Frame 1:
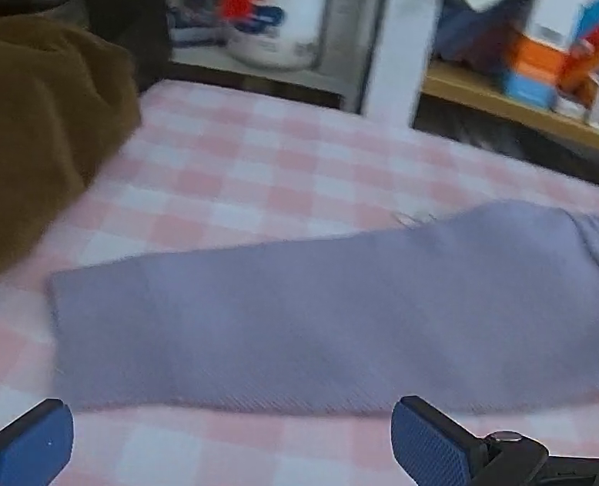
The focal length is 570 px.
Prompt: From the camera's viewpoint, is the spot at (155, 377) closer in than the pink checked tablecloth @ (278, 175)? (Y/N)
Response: Y

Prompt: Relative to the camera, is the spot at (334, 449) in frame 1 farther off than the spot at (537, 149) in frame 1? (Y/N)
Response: N

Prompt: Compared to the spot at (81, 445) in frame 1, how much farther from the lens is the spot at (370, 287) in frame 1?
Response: 101 millimeters

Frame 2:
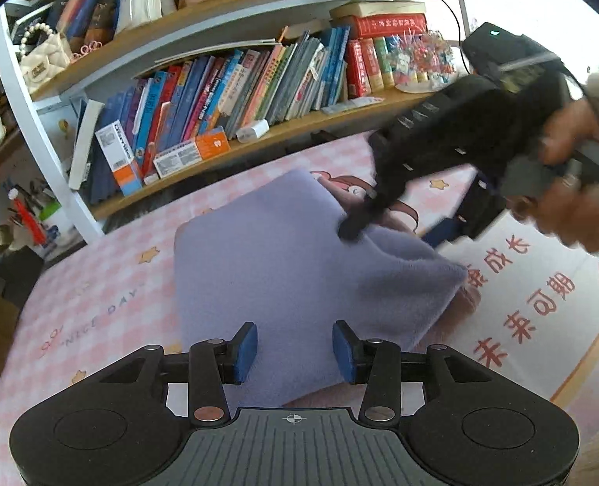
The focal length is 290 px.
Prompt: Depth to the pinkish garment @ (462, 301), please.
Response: 200 millimeters

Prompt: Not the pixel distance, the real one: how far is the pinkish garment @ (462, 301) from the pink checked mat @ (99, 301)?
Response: 421 millimeters

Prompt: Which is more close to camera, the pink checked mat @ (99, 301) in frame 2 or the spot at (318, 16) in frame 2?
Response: The pink checked mat @ (99, 301) in frame 2

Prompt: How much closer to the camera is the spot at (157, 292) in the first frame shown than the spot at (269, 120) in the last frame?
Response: 320 millimeters

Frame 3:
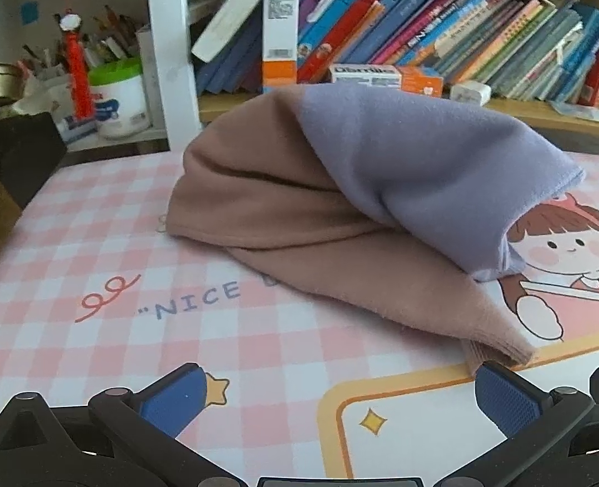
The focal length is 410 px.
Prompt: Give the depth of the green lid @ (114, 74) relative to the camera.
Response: 498 millimeters

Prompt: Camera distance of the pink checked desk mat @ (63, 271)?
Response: 325 millimeters

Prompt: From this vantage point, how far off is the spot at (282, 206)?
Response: 321 millimeters

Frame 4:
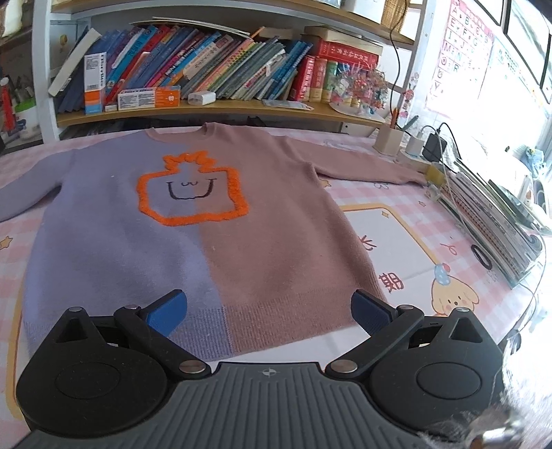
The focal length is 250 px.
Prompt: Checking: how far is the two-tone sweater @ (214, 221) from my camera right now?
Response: 289 millimeters

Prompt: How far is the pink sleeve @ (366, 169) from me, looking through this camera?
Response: 469 millimeters

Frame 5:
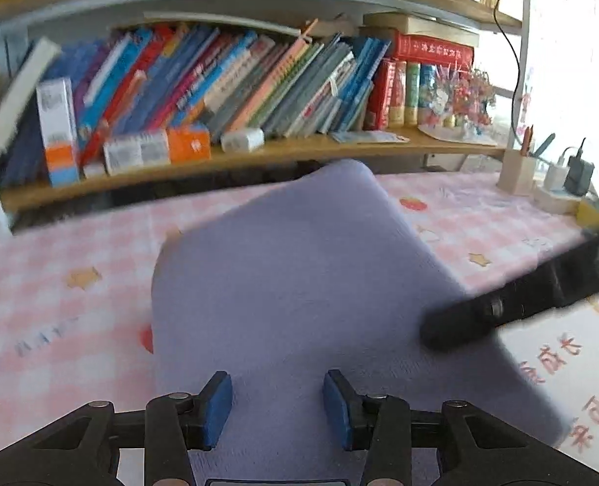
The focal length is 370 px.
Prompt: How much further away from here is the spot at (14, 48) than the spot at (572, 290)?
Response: 381 millimeters

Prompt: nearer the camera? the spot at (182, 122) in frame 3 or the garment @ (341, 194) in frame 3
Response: The garment @ (341, 194) in frame 3

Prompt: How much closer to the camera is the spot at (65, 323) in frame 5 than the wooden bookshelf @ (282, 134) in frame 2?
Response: 275 millimeters

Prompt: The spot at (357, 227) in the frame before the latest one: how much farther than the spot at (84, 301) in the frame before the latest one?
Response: 156 millimeters

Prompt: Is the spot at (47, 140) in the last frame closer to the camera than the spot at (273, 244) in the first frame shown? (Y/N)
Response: N

